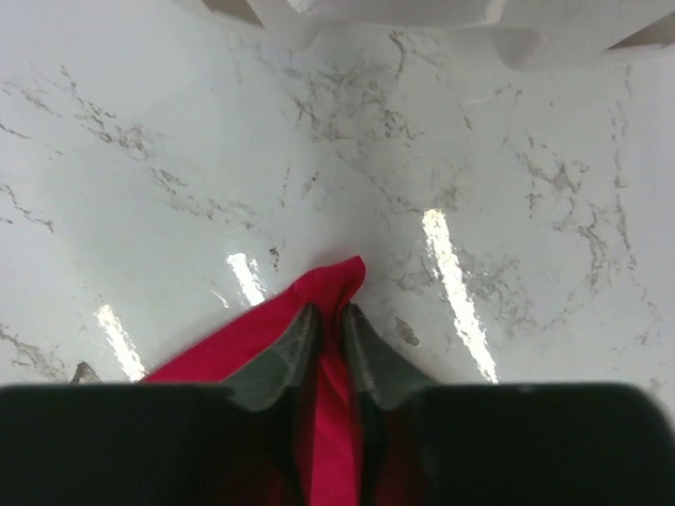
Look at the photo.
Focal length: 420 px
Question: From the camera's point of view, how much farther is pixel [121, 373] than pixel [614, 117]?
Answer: Around 1.4 inches.

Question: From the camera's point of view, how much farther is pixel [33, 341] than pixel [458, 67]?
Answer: Around 1.4 inches.

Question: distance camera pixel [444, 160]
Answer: Around 5.4 inches.

